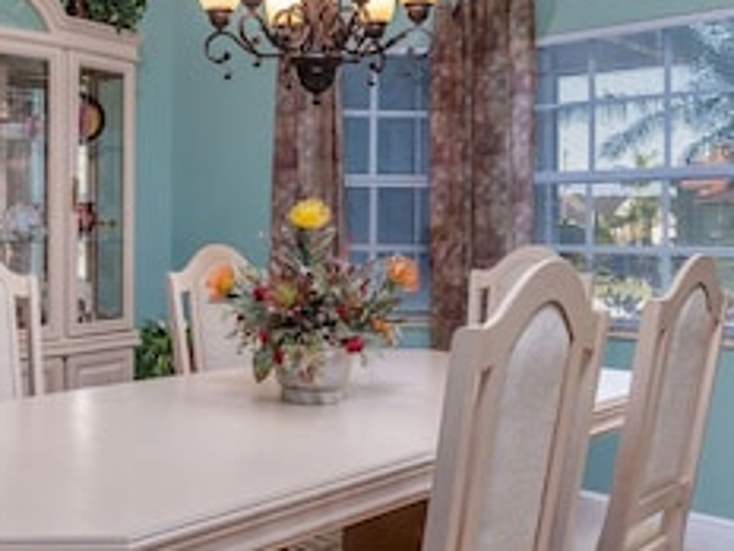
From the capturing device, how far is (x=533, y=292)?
155 centimetres

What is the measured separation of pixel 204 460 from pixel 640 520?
104cm

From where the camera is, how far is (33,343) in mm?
2711

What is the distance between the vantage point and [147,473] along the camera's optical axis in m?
1.68

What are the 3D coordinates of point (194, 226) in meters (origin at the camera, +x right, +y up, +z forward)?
(-0.88, 0.25, 4.65)

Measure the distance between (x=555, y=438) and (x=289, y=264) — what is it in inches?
34.1

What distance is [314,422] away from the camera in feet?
7.11

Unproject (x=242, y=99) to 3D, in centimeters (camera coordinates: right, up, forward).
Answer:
(-61, 84, 444)

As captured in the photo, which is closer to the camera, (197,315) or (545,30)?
(197,315)

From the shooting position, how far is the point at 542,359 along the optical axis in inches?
64.1

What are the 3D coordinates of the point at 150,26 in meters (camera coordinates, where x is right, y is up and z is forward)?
(-1.11, 1.25, 4.64)

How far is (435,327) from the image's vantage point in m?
4.20

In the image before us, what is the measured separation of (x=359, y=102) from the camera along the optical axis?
14.4ft

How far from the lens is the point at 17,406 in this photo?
2235 millimetres

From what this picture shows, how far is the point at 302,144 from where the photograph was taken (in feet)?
13.7

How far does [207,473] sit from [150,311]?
3.08 metres

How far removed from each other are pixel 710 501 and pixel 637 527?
1753 millimetres

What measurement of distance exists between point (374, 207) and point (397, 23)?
843mm

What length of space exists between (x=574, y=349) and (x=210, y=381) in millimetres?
1307

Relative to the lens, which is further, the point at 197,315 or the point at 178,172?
the point at 178,172
